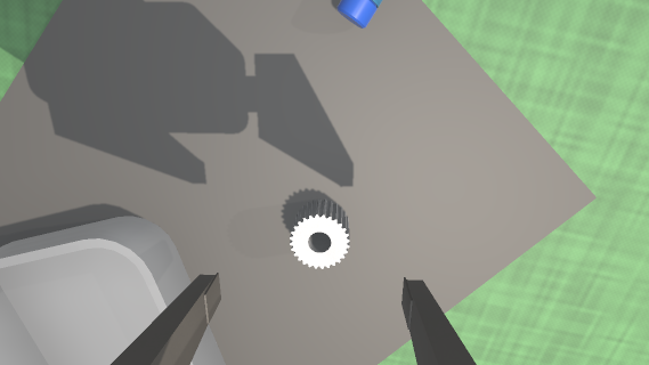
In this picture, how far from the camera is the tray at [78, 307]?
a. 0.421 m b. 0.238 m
b

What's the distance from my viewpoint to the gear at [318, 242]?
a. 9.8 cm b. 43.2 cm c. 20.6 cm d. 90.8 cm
c

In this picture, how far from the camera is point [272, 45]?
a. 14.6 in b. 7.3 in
b

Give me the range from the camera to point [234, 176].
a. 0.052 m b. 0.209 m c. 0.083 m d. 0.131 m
b

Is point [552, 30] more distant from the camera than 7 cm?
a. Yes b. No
a

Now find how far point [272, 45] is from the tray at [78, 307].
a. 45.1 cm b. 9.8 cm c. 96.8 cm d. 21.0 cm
d

